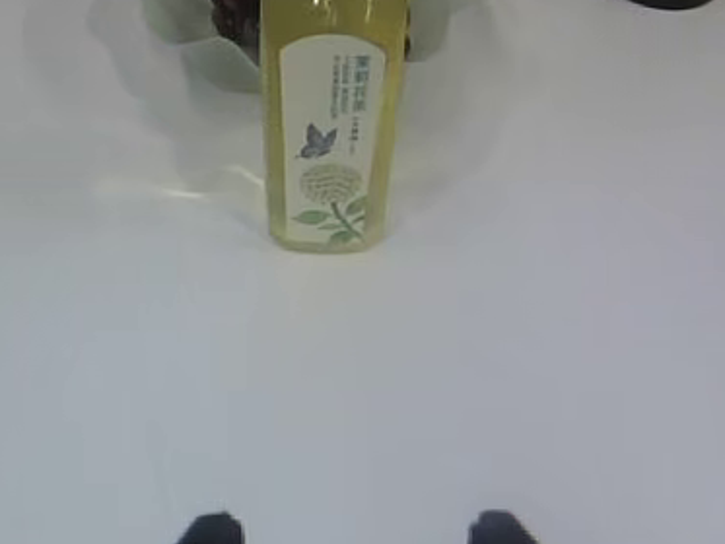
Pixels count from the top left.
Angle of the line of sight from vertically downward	42 degrees
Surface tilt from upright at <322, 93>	1 degree
